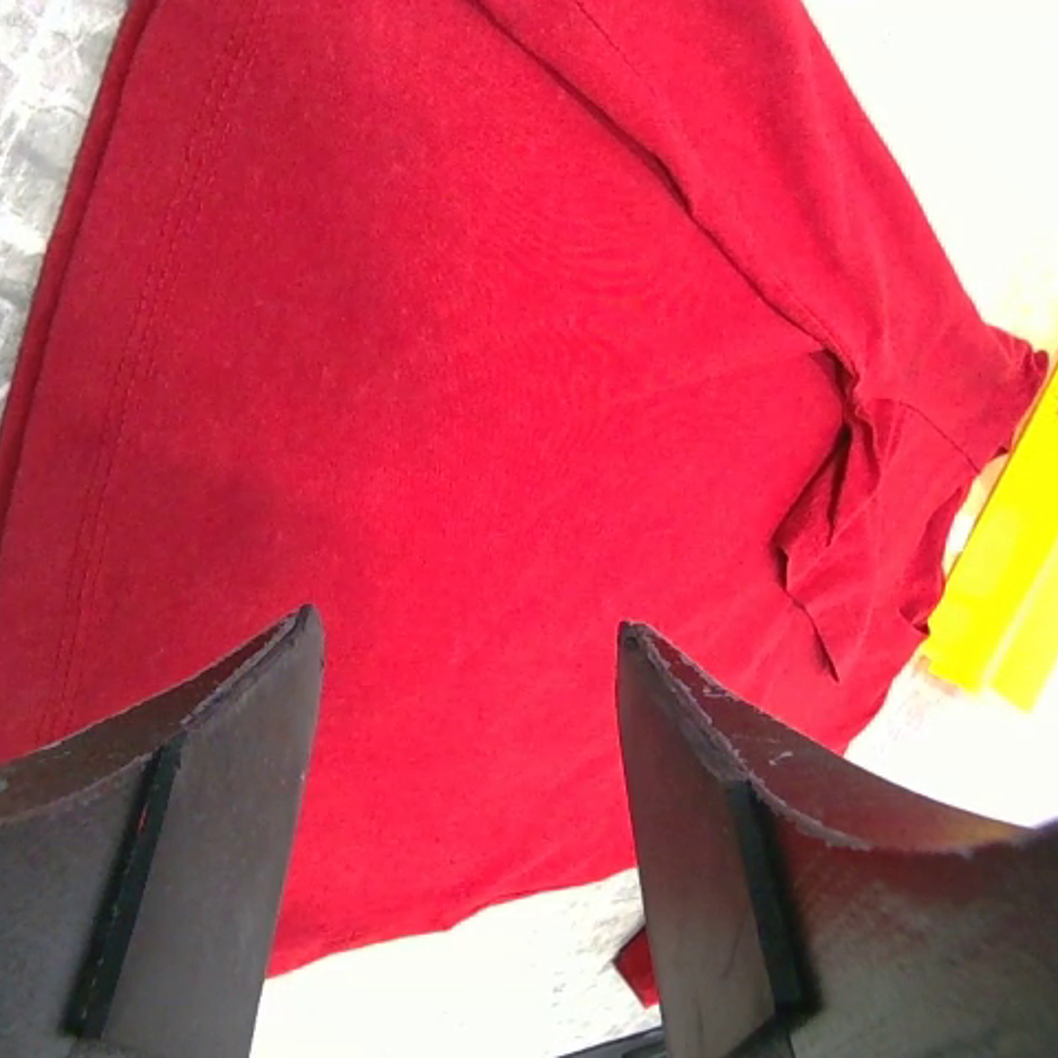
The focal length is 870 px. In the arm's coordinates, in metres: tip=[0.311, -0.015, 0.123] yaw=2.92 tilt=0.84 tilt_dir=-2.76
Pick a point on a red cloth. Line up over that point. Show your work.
Red cloth: at (497, 329)
Spot straight below the gripper: (191, 465)
Error right in the image ≈ 0.103 m
Error up in the image ≈ 0.021 m
Image right, in the arm's axes = (cos(yaw), sin(yaw)) = (cos(2.92), sin(2.92)) = (-0.976, 0.220)
Image up, in the arm's axes = (-sin(yaw), cos(yaw)) = (-0.220, -0.976)
Move = error right × image right + error up × image up = 0.103 × (-0.976, 0.220) + 0.021 × (-0.220, -0.976) = (-0.105, 0.002) m
New position = tip + move = (0.311, -0.015) + (-0.105, 0.002) = (0.206, -0.013) m
Length of the move = √((-0.105)² + 0.002²) = 0.105 m
Lined up before moving (within 0.02 m)? 0.105 ≥ 0.02, so no
